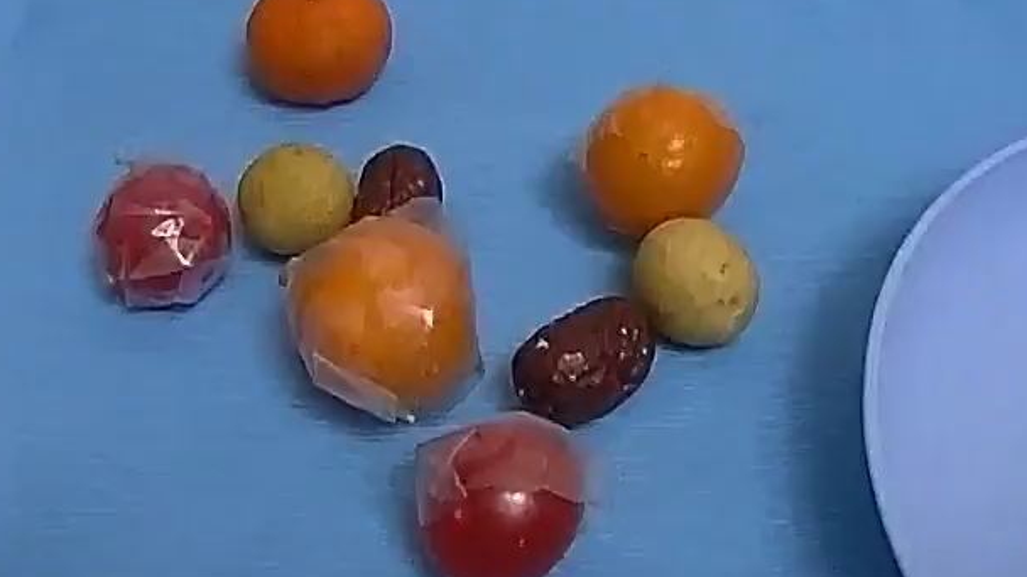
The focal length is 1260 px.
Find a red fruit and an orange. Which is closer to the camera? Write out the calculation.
Red fruit: pixel (507, 481), depth ≈ 22.7 cm
Orange: pixel (320, 31), depth ≈ 29.6 cm
Comparison: 22.7 < 29.6
Closer to the camera: red fruit
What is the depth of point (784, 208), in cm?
30.2
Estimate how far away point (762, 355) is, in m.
0.28
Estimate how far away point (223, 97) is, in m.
0.31
